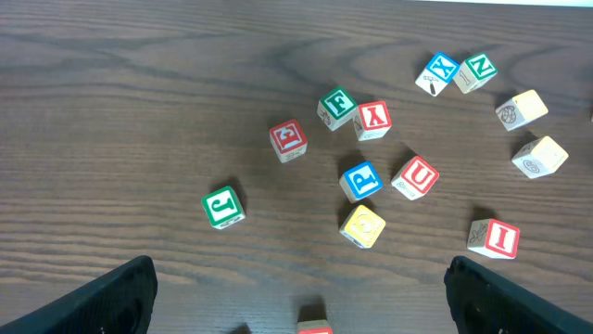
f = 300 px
- Is the green-edged cube @ column 336, row 108's center x pixel coordinate less than the block @ column 493, row 239's?
- Yes.
- If you rotated the image a half turn, which side of the green-edged cube @ column 336, row 108 would the block @ column 493, row 239 be on, right or left?
- Left.
- As the camera sees it, are both 'the gripper isn't left of the yellow cube @ column 361, row 228' and 'the yellow cube @ column 361, row 228 isn't right of the gripper' true?
- No.
